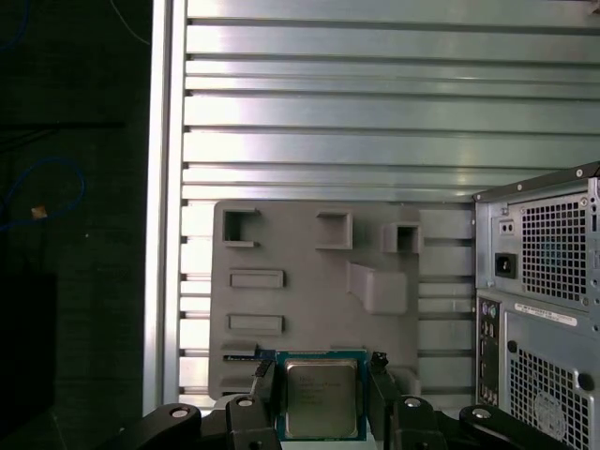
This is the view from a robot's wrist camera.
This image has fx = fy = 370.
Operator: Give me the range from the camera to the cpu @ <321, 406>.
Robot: That's 15.1 cm.
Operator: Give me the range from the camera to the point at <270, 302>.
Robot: That's 39.0 cm.
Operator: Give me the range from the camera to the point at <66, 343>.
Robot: That's 122.3 cm.
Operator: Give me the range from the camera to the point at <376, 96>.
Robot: That's 40.7 cm.
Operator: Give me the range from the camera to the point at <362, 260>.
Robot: That's 39.4 cm.
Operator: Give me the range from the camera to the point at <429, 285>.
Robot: That's 40.2 cm.
